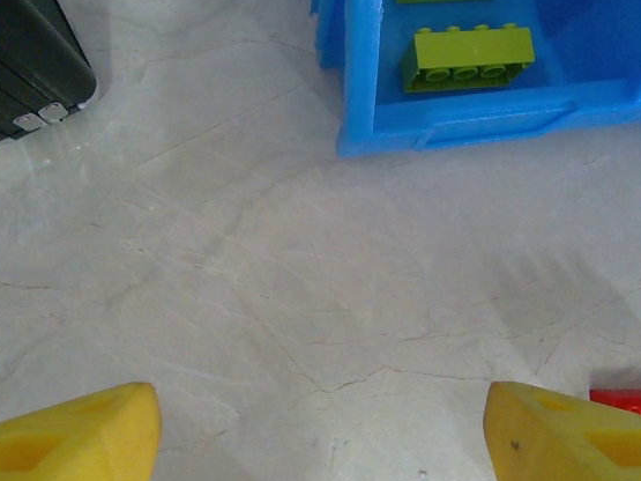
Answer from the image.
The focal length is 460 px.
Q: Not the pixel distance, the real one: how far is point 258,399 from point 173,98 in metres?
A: 0.172
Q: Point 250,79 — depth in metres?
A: 0.258
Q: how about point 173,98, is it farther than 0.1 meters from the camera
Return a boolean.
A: true
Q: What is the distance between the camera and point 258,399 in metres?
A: 0.242
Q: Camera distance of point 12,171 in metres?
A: 0.242
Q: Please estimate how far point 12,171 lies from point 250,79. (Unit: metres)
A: 0.139
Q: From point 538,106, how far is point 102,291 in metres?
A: 0.240
